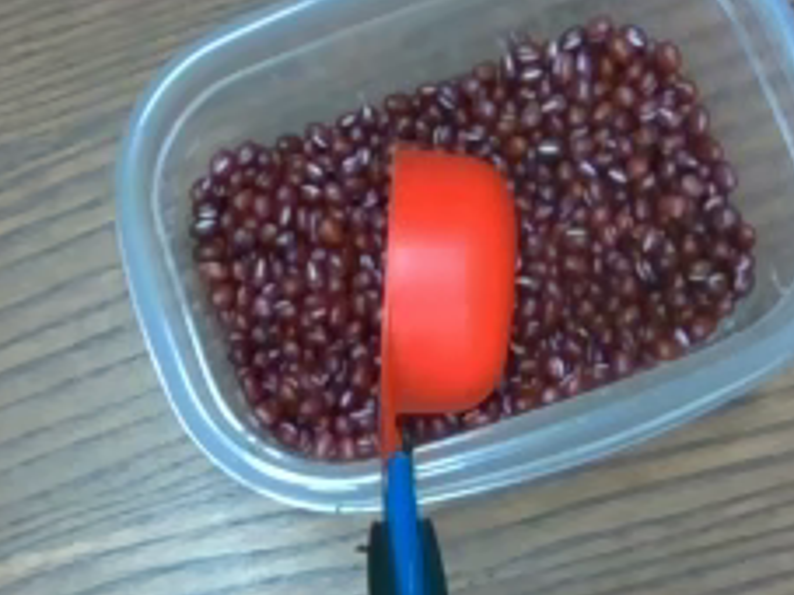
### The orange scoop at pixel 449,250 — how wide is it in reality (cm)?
2.9

